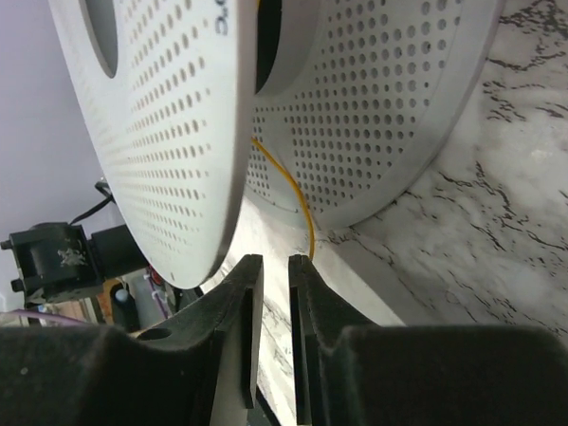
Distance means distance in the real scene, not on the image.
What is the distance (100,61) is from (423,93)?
114 millimetres

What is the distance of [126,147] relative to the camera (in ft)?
0.418

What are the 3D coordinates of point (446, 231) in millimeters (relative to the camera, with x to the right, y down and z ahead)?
(48, 6, 109)

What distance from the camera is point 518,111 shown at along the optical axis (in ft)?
0.274

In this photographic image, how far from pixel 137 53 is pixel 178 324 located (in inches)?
2.47

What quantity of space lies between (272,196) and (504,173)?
0.117m

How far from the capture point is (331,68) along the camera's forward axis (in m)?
0.130

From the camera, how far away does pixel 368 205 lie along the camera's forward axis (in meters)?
0.133

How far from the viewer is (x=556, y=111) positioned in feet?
0.254

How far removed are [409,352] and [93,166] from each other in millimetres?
775

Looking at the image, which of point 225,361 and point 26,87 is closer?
point 225,361

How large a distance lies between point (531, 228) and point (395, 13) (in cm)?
6.7

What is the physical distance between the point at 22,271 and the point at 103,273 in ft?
0.271

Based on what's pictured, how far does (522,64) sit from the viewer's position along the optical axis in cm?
8.0

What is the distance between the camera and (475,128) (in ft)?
0.305

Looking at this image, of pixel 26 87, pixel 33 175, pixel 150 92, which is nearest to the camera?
pixel 150 92

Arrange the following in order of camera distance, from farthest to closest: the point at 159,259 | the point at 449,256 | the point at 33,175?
the point at 33,175
the point at 159,259
the point at 449,256

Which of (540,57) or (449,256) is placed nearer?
(540,57)

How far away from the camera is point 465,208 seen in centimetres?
10.2

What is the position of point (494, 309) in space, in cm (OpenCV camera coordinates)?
(5.9, 2.7, 10.3)

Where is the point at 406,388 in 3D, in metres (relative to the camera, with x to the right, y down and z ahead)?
(0.010, 0.015, 0.030)

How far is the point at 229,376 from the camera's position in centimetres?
6.8

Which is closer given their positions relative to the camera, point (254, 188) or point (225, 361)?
point (225, 361)
